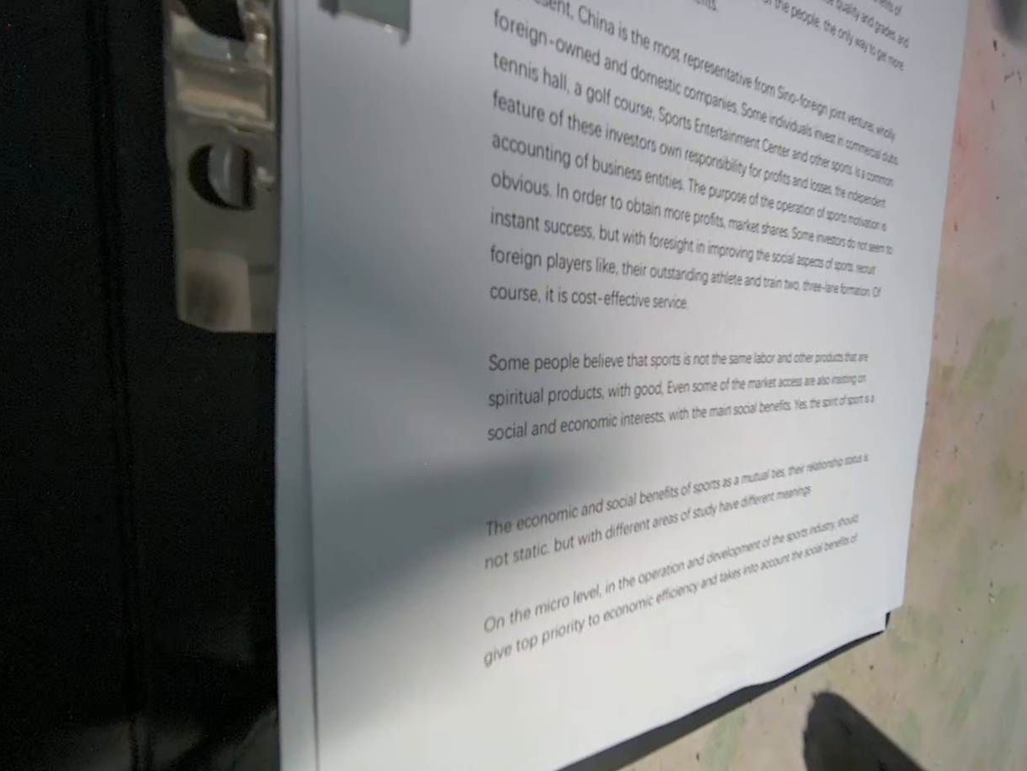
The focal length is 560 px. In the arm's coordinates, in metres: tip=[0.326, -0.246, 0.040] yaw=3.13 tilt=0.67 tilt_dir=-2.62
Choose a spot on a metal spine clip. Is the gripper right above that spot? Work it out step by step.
Metal spine clip: at (222, 106)
Where the gripper would land: (473, 648)
Offset right in the picture ≈ -0.038 m
Offset up in the picture ≈ 0.091 m
Picture right, in the arm's axes = (cos(yaw), sin(yaw)) = (cos(3.13), sin(3.13)) = (-1.000, 0.012)
Picture up, in the arm's axes = (-sin(yaw), cos(yaw)) = (-0.012, -1.000)
Move = offset right · picture right + offset up · picture up = -0.038 · (-1.000, 0.012) + 0.091 · (-0.012, -1.000) = (0.037, -0.091) m
Goal = tip + move = (0.326, -0.246) + (0.037, -0.091) = (0.363, -0.337) m
Distance to move = √(0.037² + (-0.091)²) = 0.098 m
Lined up (within 0.02 m)? 0.098 ≥ 0.02, so no
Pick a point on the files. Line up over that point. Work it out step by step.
Files: at (630, 282)
Where the gripper would land: (473, 648)
Offset right in the picture ≈ 0.039 m
Offset up in the picture ≈ 0.068 m
Picture right, in the arm's axes = (cos(yaw), sin(yaw)) = (cos(3.13), sin(3.13)) = (-1.000, 0.012)
Picture up, in the arm's axes = (-sin(yaw), cos(yaw)) = (-0.012, -1.000)
Move = offset right · picture right + offset up · picture up = 0.039 · (-1.000, 0.012) + 0.068 · (-0.012, -1.000) = (-0.040, -0.068) m
Goal = tip + move = (0.326, -0.246) + (-0.040, -0.068) = (0.286, -0.314) m
Distance to move = √((-0.040)² + (-0.068)²) = 0.079 m
Lined up before moving (within 0.02 m)? 0.079 ≥ 0.02, so no
